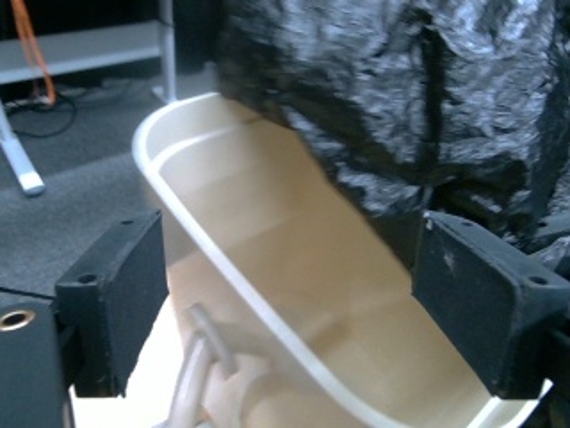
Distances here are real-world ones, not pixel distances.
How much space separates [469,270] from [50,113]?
78.52 inches

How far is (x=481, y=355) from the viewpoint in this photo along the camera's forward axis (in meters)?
0.073

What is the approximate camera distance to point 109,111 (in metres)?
1.759

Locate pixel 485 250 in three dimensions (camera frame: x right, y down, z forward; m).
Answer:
(0.037, 0.007, 0.075)

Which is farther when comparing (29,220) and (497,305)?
(29,220)

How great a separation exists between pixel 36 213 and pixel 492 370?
1485 mm

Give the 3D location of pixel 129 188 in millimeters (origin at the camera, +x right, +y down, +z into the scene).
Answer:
(-591, -98, 1419)

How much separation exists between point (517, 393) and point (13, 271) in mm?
1334

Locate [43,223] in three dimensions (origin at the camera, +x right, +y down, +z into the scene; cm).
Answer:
(-81.2, 3.3, 123.1)

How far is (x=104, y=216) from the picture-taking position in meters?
1.298

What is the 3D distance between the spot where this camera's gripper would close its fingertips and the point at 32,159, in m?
1.676

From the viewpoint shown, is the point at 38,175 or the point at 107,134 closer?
the point at 38,175

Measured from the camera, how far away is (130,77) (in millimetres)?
1996

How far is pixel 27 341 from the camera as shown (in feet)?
0.189

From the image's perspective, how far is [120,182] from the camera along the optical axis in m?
1.431

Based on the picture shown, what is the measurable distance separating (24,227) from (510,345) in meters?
1.452

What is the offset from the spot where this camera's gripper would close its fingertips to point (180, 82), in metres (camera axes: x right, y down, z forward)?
(-0.568, -0.720, 1.945)

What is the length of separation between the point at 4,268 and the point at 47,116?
33.42 inches

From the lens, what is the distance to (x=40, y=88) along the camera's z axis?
172.8 cm

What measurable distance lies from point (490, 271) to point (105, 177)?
1557 mm

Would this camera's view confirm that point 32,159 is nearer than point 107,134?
Yes

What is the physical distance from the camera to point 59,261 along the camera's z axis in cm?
114.0

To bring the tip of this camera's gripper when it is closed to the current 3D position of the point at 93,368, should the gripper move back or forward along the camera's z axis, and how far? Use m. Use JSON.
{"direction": "back", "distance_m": 0.044}

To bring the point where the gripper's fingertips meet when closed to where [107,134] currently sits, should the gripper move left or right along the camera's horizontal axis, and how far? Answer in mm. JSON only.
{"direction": "left", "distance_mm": 778}

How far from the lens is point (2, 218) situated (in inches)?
47.86

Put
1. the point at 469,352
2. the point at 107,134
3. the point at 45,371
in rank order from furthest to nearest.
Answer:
the point at 107,134 > the point at 469,352 > the point at 45,371

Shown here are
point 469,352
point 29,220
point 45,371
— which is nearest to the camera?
point 45,371
